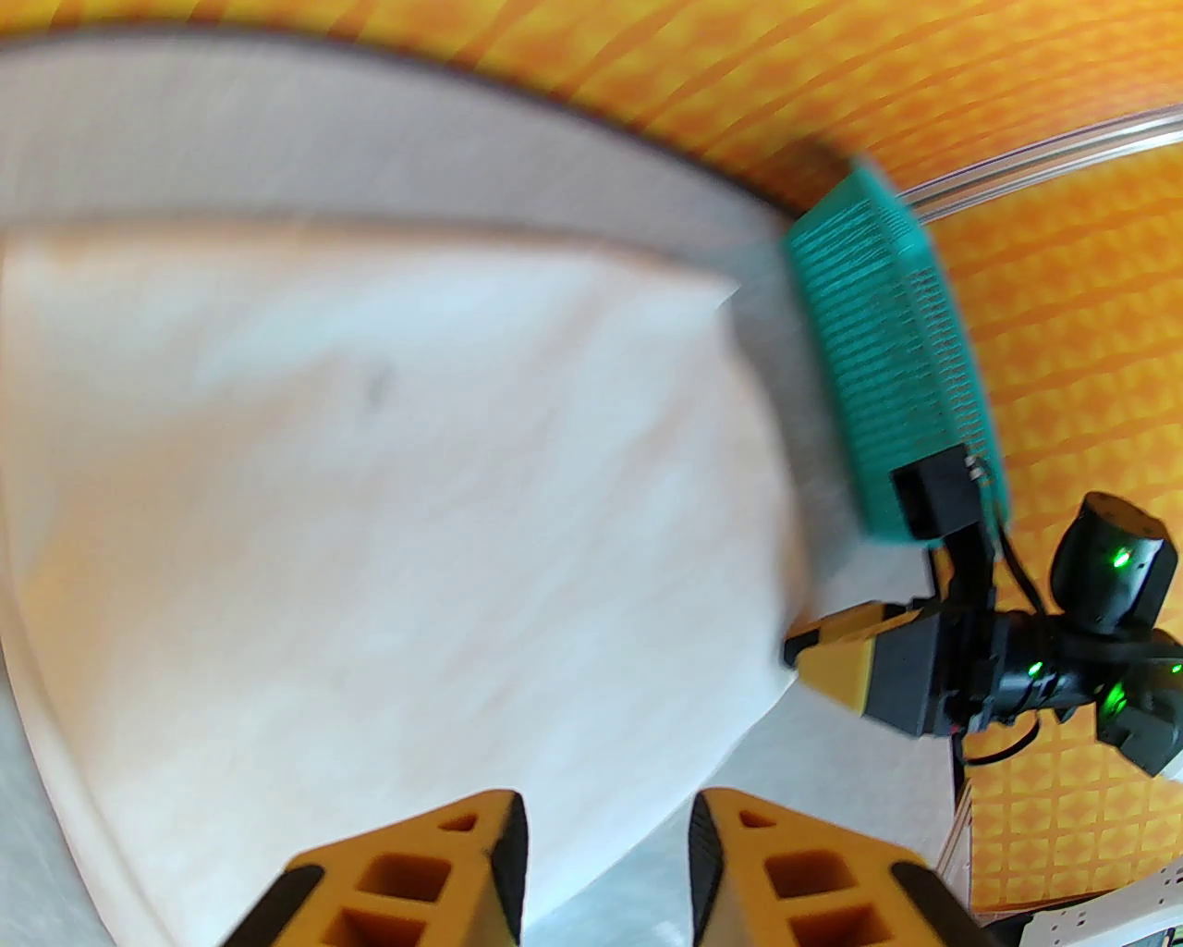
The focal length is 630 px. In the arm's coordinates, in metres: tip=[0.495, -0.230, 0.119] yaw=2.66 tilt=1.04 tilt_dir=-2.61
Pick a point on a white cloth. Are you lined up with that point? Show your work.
White cloth: at (375, 527)
Spot straight below the gripper: (327, 733)
Offset right in the image: about 0.012 m
Offset up in the image: about 0.066 m
Image right, in the arm's axes = (cos(yaw), sin(yaw)) = (cos(2.66), sin(2.66)) = (-0.886, 0.463)
Image up, in the arm's axes = (-sin(yaw), cos(yaw)) = (-0.463, -0.886)
Move = offset right * image right + offset up * image up = 0.012 * (-0.886, 0.463) + 0.066 * (-0.463, -0.886) = (-0.041, -0.053) m
Target = tip + move = (0.495, -0.230) + (-0.041, -0.053) = (0.454, -0.283) m
Distance to move = sqrt((-0.041)^2 + (-0.053)^2) = 0.067 m
Lined up (within 0.02 m)? 0.067 >= 0.02, so no
